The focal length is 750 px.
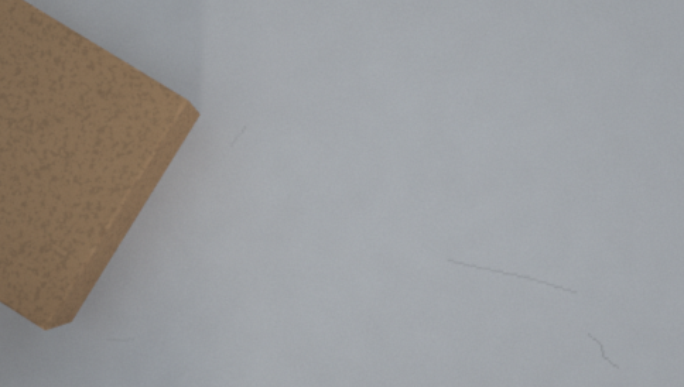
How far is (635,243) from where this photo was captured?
220 mm

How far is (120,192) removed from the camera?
19.1cm

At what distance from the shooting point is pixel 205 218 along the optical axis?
0.705ft

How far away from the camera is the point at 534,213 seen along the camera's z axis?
0.22 metres

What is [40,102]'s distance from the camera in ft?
0.63

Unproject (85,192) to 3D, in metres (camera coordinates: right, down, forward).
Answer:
(-0.067, 0.000, 0.190)

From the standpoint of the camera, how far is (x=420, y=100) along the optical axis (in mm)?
220

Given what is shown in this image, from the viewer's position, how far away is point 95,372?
210mm

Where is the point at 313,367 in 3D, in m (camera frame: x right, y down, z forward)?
(-0.009, 0.050, 0.213)

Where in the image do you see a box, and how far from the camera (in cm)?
[9,147], 19.0 cm

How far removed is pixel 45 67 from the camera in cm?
19.2
